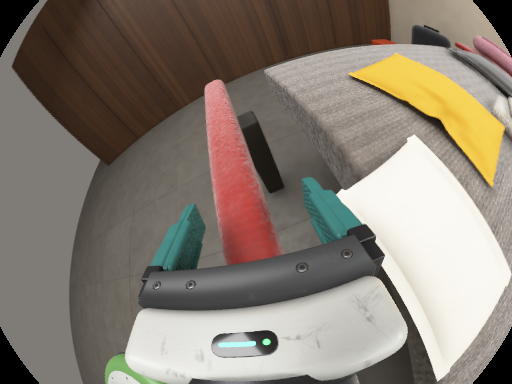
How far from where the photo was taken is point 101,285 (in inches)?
36.00

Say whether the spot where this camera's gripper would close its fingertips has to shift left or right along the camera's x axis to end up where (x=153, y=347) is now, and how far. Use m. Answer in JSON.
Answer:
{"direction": "left", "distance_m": 0.028}

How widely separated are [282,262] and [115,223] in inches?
67.91

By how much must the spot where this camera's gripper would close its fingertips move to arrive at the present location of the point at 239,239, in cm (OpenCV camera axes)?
(-1.1, 3.4, 0.8)

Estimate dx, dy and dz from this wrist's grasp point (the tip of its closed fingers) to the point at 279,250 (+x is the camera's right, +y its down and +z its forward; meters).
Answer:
(0.027, 0.044, 0.005)

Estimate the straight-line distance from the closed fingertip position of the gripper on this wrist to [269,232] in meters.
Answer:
0.03

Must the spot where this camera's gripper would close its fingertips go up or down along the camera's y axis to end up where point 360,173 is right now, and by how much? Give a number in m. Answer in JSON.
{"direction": "up", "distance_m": 0.036}

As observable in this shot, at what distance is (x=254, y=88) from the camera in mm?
1420

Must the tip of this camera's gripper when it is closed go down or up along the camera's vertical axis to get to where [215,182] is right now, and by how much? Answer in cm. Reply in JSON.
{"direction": "up", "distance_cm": 2.3}

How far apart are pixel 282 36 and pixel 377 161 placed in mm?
2020

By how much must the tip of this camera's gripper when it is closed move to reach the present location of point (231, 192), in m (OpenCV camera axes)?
(-0.022, -0.011, 0.039)

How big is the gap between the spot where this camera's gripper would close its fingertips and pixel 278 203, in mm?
637

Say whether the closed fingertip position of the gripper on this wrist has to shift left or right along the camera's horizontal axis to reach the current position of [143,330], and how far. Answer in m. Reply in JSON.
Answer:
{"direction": "left", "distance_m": 0.035}

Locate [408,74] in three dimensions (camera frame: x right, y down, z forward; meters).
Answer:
(0.327, -0.252, 0.208)

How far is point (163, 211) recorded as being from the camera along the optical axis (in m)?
1.02

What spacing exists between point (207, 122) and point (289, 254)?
300mm

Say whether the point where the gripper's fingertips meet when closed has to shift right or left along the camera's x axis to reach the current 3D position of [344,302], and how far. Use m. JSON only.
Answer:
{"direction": "right", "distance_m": 0.031}

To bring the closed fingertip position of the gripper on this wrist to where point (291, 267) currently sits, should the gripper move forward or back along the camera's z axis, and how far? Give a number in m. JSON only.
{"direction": "back", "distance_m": 0.095}

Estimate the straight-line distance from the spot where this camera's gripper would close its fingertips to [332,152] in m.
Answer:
0.19

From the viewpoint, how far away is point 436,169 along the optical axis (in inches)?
5.31
